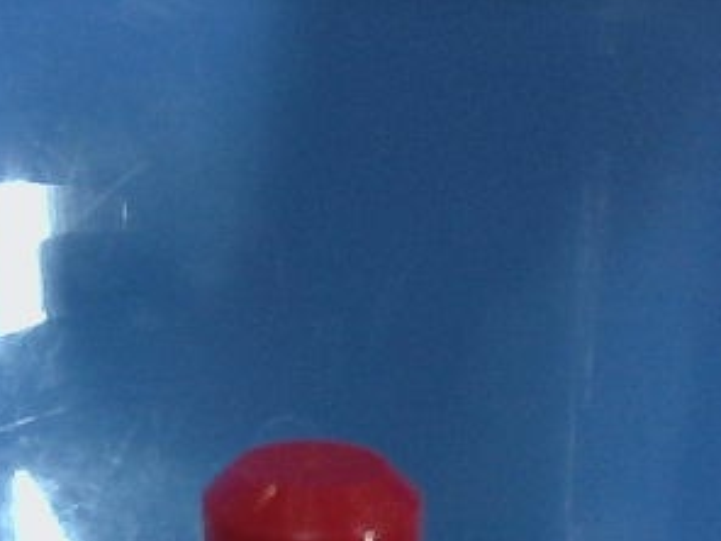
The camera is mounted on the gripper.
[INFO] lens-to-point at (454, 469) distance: 0.225 m
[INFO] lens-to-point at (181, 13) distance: 0.200 m
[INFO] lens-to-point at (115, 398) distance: 0.211 m
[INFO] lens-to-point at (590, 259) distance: 0.220 m
